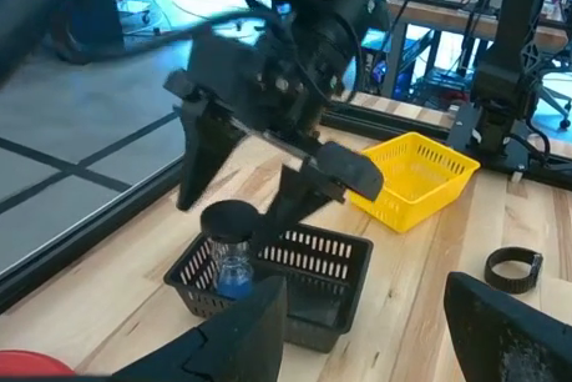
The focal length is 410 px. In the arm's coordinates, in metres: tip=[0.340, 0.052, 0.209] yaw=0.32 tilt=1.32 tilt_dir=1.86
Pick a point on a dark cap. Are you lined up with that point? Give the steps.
Dark cap: pixel (229, 216)
Going straight down, the gripper lands: below the picture
Gap right in the picture ≈ -0.083 m
Gap up in the picture ≈ 0.182 m
Picture right, in the arm's axes = (cos(yaw), sin(yaw)) = (cos(0.32), sin(0.32)) = (0.949, 0.315)
Picture up, in the arm's axes = (-sin(yaw), cos(yaw)) = (-0.315, 0.949)
Move = gap right × picture right + gap up × picture up = -0.083 × (0.949, 0.315) + 0.182 × (-0.315, 0.949) = (-0.136, 0.147) m
Target = tip + move = (0.340, 0.052) + (-0.136, 0.147) = (0.204, 0.199) m
Distance to move = √((-0.136)² + 0.147²) = 0.200 m
Lined up (within 0.02 m)? 0.200 ≥ 0.02, so no
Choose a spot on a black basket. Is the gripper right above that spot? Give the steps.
Black basket: pixel (319, 257)
Going straight down, the gripper lands: below the picture
Gap right in the picture ≈ -0.008 m
Gap up in the picture ≈ 0.229 m
Picture right, in the arm's axes = (cos(yaw), sin(yaw)) = (cos(0.32), sin(0.32)) = (0.949, 0.315)
Picture up, in the arm's axes = (-sin(yaw), cos(yaw)) = (-0.315, 0.949)
Move = gap right × picture right + gap up × picture up = -0.008 × (0.949, 0.315) + 0.229 × (-0.315, 0.949) = (-0.080, 0.215) m
Target = tip + move = (0.340, 0.052) + (-0.080, 0.215) = (0.260, 0.267) m
Distance to move = √((-0.080)² + 0.215²) = 0.229 m
Lined up (within 0.02 m)? 0.229 ≥ 0.02, so no
